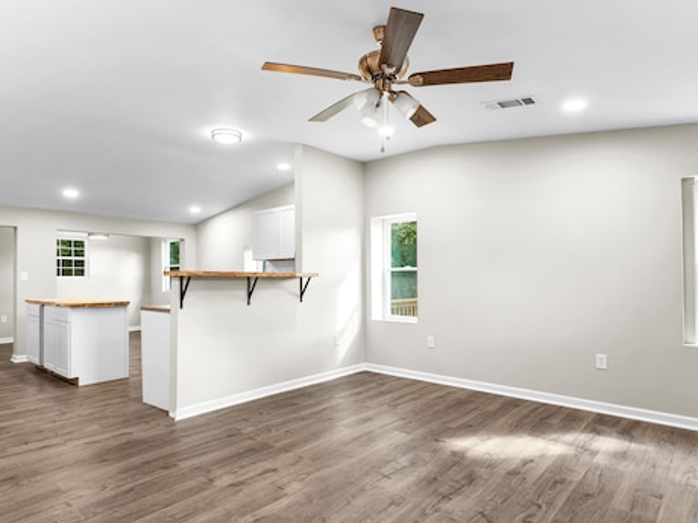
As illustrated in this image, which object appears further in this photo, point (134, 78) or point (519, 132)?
point (519, 132)

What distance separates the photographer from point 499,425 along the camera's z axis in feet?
11.5

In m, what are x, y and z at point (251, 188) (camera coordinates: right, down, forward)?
(-1.47, -1.07, 6.54)

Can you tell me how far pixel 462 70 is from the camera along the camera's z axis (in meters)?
2.23

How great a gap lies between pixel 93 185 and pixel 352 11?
493cm

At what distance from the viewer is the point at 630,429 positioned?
11.3ft

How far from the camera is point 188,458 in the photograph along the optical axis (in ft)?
9.10

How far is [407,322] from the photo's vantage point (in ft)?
16.9

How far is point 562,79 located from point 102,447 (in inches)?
157

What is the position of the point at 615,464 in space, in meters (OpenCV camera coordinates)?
(1.68, 1.29, 2.80)

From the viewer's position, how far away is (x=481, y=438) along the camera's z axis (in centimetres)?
320

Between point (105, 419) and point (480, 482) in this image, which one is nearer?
point (480, 482)

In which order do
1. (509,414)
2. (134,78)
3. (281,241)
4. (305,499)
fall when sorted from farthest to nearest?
1. (281,241)
2. (509,414)
3. (134,78)
4. (305,499)

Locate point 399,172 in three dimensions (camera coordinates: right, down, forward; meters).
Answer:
(0.58, -1.04, 5.23)

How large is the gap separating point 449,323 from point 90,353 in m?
4.02

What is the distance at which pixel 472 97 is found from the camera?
3461mm

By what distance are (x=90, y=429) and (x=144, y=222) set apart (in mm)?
5153

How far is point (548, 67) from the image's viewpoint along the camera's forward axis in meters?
2.86

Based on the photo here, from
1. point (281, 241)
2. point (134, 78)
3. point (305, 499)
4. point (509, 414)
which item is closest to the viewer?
point (305, 499)

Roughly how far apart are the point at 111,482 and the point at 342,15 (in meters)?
2.89

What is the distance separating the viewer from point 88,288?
8731 millimetres

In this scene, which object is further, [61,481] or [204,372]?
[204,372]

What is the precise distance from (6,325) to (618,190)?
32.5 feet
